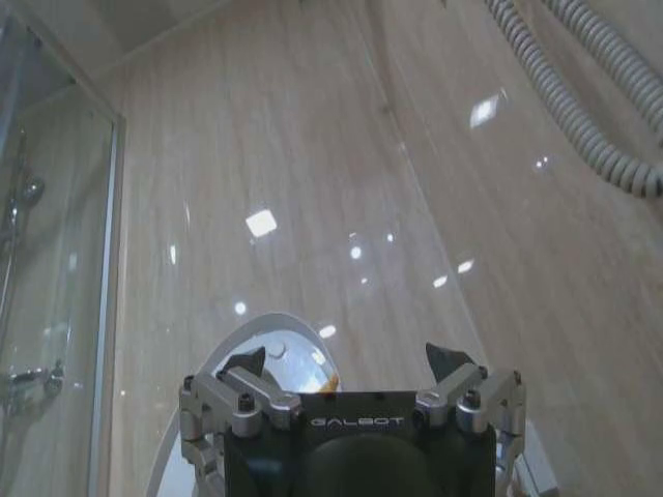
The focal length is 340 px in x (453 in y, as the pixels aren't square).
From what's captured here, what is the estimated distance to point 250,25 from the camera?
59.10 inches

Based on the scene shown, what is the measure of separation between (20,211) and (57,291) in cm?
19.7

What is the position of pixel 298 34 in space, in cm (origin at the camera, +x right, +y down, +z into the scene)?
(-16.4, -69.8, 140.3)

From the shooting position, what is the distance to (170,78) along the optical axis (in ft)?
4.951

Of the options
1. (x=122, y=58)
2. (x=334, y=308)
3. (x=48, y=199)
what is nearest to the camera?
(x=334, y=308)

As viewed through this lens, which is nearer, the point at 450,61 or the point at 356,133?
the point at 450,61

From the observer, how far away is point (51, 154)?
1121 millimetres

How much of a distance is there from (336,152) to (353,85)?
0.777ft

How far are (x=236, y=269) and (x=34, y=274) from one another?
22.34 inches

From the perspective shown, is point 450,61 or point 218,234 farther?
point 218,234

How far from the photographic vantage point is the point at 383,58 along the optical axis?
104.9 centimetres

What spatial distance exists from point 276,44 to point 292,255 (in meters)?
0.801

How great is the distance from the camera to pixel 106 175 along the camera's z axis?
132.7 centimetres

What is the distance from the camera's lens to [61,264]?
1044mm

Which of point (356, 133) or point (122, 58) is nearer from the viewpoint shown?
point (356, 133)

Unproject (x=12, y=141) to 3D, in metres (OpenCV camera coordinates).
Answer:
(-0.966, -0.256, 0.980)

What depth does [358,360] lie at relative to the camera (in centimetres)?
81.4

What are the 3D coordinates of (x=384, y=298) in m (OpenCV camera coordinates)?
(0.119, 0.081, 0.850)

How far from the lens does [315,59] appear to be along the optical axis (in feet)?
4.373

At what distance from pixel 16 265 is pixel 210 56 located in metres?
0.960

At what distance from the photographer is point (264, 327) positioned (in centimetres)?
65.1

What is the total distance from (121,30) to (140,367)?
1.233 meters

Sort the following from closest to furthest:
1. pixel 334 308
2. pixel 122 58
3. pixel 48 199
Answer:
pixel 334 308 < pixel 48 199 < pixel 122 58
